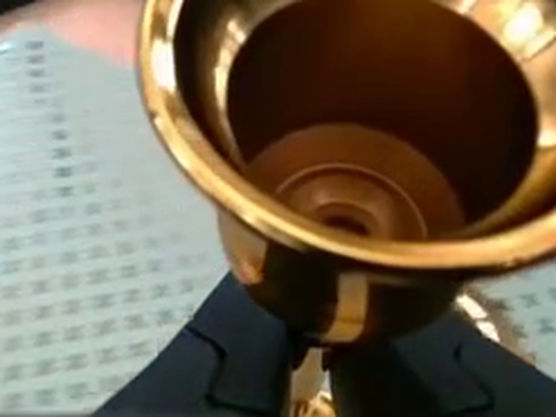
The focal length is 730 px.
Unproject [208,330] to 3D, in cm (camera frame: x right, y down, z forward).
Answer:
(-0.7, 1.2, 7.5)

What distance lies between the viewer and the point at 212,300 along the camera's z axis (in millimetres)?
83

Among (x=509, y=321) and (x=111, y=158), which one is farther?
(x=111, y=158)

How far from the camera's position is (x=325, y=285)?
65mm

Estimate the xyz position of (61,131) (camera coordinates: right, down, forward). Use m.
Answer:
(-0.099, -0.035, 0.329)

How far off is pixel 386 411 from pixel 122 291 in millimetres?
215

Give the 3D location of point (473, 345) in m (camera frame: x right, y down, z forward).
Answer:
(0.019, 0.013, 0.074)

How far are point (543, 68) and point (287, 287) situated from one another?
0.036 m

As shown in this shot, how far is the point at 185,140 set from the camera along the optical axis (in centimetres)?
5.9

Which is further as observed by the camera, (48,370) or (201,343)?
(48,370)

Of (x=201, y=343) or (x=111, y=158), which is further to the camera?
(x=111, y=158)

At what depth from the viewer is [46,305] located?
275mm

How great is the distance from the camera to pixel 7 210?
0.988 ft

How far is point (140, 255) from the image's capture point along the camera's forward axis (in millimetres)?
289

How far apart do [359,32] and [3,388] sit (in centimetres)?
21.5

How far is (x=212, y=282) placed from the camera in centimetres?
28.0

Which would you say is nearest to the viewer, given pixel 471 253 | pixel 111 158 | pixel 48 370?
pixel 471 253

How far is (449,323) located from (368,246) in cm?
2.7

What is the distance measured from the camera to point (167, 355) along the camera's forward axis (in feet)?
0.232

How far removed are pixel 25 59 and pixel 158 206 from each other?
121mm

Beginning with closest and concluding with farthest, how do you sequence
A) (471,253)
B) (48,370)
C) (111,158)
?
(471,253), (48,370), (111,158)

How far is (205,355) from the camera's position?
7.0cm
